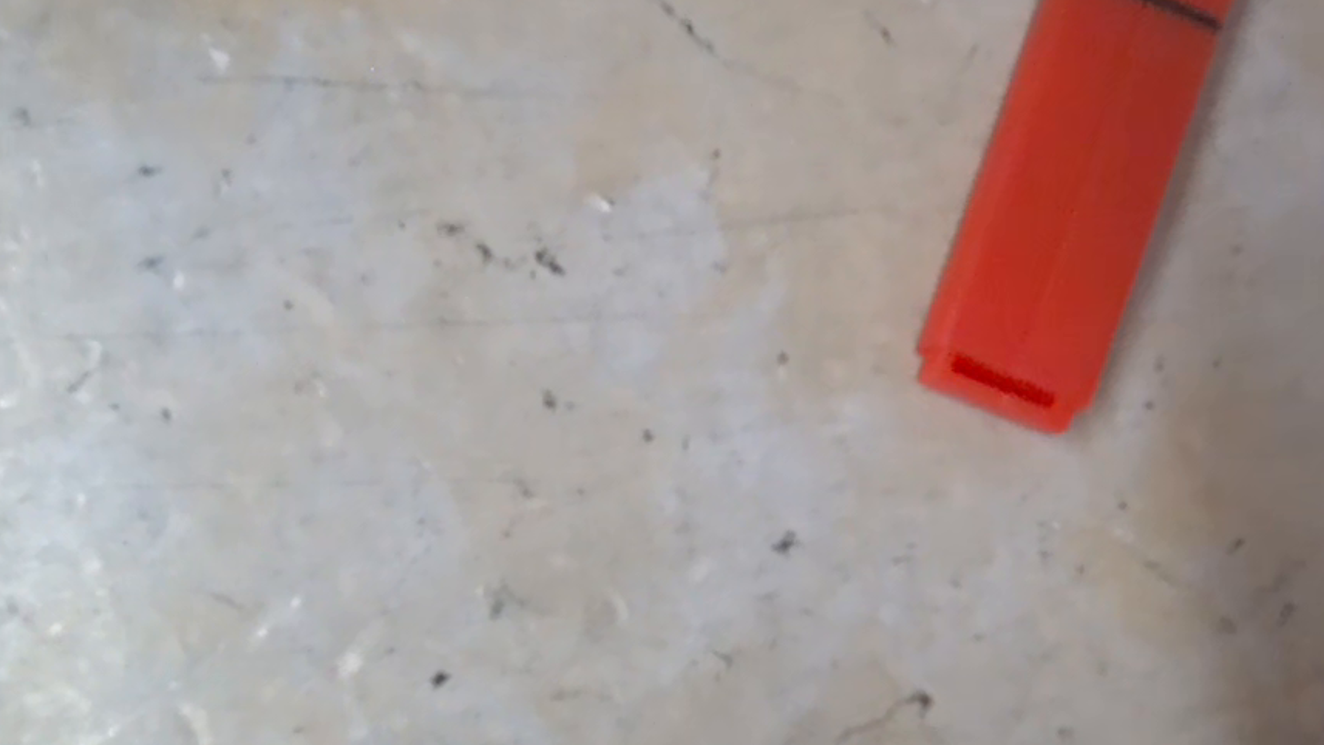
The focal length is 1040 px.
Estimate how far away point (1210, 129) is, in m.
0.110
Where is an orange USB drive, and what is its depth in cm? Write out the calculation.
Position in the image: (1103, 91)
Endpoints: (1008, 86), (1180, 147)
Size in the image = sqrt((1180 - 1008)**2 + (147 - 86)**2) = 182 px
True size ~ 1.8 cm
Distance = focal length * true size / size in the image = 1040 * 1.8 / 182 = 10.3 cm
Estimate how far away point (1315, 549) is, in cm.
11.0
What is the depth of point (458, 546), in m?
0.108
